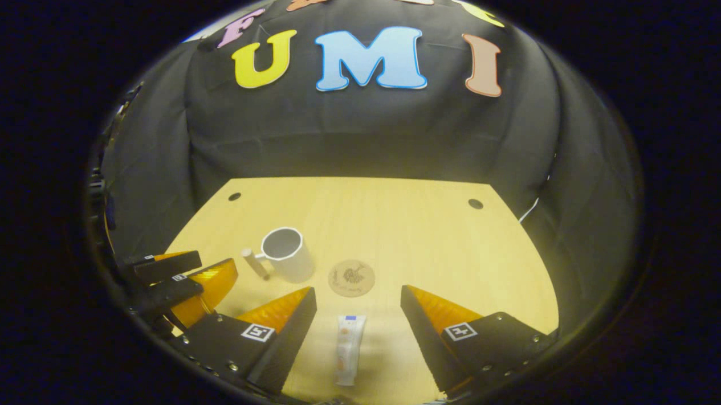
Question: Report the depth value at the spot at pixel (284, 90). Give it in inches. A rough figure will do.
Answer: 20 in

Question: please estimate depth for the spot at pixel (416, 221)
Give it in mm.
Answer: 500 mm

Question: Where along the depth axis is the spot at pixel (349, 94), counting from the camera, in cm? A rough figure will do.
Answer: 52 cm

